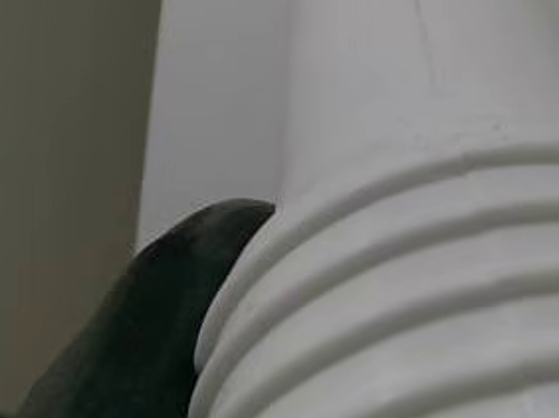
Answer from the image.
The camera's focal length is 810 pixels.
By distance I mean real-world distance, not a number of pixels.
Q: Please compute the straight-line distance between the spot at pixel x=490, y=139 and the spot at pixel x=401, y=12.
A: 0.8 inches.
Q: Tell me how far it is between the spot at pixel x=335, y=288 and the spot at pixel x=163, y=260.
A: 0.9 inches.
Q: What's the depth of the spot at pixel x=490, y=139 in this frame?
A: 2.4 inches.
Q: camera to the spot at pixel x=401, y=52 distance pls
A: 2.8 inches.
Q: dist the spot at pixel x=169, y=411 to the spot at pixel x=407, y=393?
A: 0.8 inches.
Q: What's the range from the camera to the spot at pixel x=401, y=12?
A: 2.9 inches.
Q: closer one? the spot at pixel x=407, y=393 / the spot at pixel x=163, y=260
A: The spot at pixel x=407, y=393.
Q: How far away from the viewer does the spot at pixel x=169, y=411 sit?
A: 2.6 inches.
